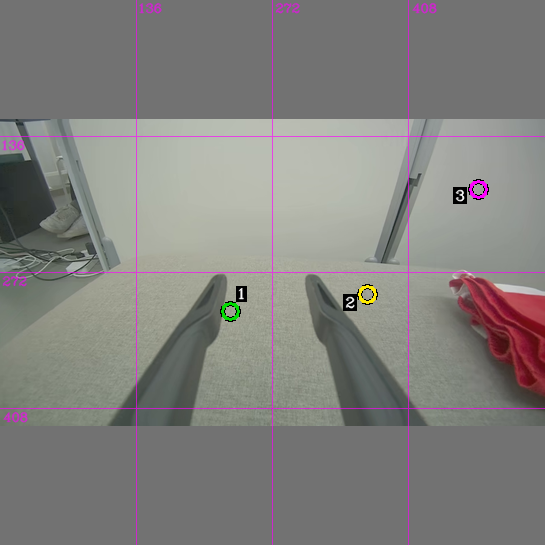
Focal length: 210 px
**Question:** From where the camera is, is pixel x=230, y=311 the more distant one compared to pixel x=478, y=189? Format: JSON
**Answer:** {"estimate": false}

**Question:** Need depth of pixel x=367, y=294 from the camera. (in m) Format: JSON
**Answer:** {"estimate_m": 0.30}

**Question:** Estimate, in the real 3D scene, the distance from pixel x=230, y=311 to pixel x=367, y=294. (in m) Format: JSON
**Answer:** {"estimate_m": 0.19}

